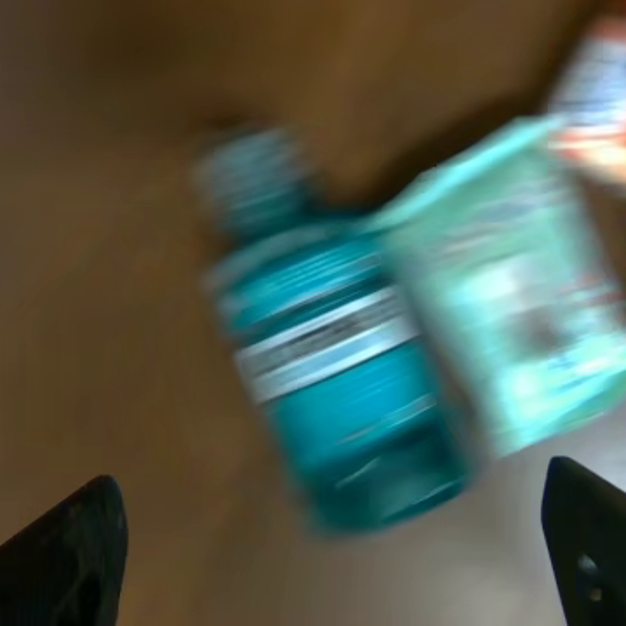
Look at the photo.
Would a person facing the camera need to reach to their right to get the green packet at (x=524, y=313)?
No

Hand placement for shoving the green packet at (x=524, y=313) away from the gripper: left or right side of it, from the camera's view?
Left

